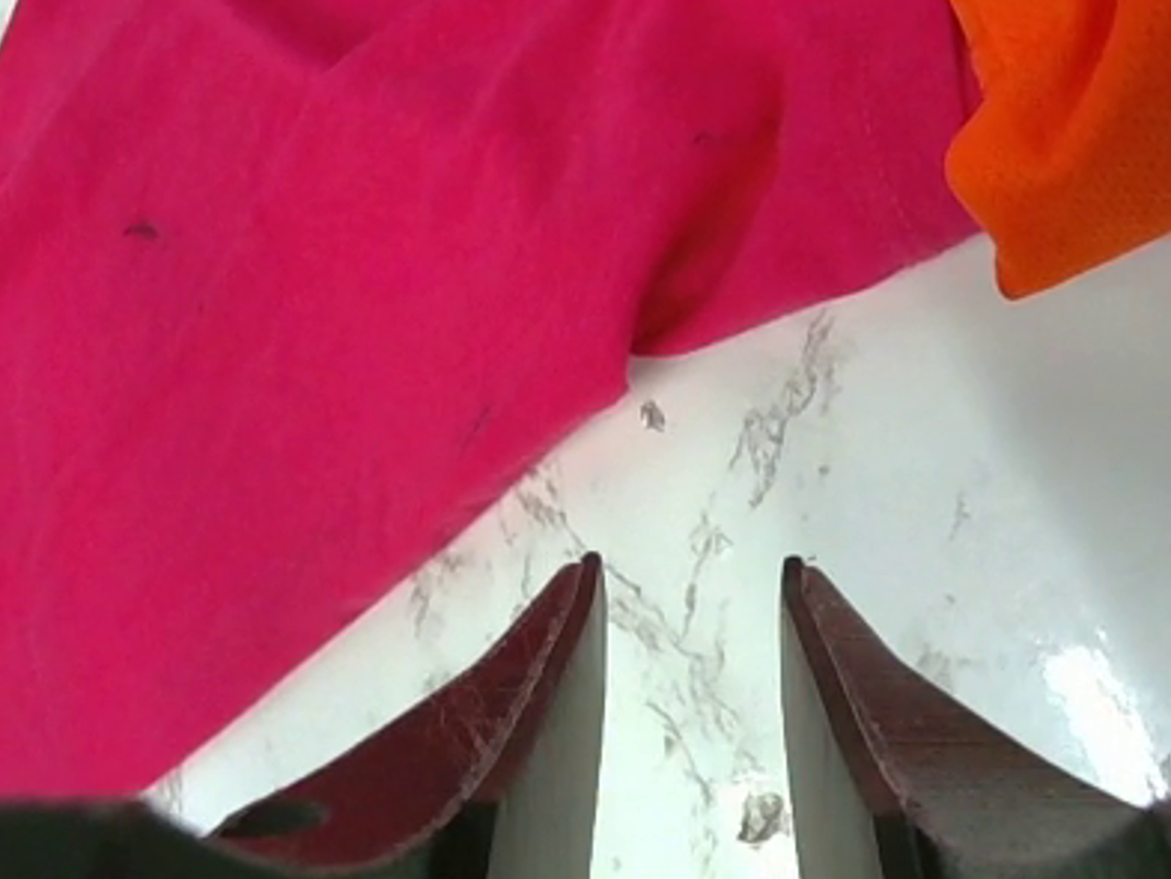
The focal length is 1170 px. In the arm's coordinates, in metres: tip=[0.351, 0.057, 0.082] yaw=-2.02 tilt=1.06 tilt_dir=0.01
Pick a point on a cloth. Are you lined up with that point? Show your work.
Cloth: at (451, 67)
Going straight down, the gripper lands at: (941, 560)
Offset right in the image ≈ -0.112 m
Offset up in the image ≈ 0.108 m
Image right, in the arm's axes = (cos(yaw), sin(yaw)) = (cos(-2.02), sin(-2.02)) = (-0.434, -0.901)
Image up, in the arm's axes = (-sin(yaw), cos(yaw)) = (0.901, -0.434)
Move = offset right × image right + offset up × image up = -0.112 × (-0.434, -0.901) + 0.108 × (0.901, -0.434) = (0.146, 0.054) m
Goal = tip + move = (0.351, 0.057) + (0.146, 0.054) = (0.497, 0.111) m
Length of the move = √(0.146² + 0.054²) = 0.156 m
Lined up (within 0.02 m)? 0.156 ≥ 0.02, so no
